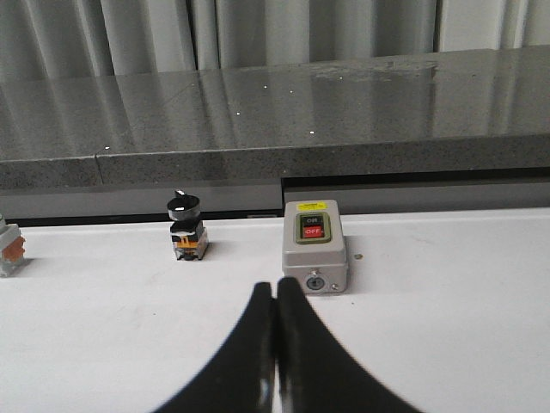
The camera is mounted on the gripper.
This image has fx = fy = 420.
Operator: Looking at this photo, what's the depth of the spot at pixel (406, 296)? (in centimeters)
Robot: 38.5 cm
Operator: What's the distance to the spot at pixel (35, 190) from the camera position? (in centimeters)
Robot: 54.6 cm
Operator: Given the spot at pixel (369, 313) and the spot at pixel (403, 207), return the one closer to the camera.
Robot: The spot at pixel (369, 313)
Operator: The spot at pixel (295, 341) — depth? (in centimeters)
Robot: 8.1 cm
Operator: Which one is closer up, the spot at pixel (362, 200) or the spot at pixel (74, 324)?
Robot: The spot at pixel (74, 324)
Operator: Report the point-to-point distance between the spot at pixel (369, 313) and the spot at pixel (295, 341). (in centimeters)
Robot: 30.8 cm
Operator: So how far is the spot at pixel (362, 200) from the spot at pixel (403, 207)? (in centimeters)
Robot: 5.1 cm
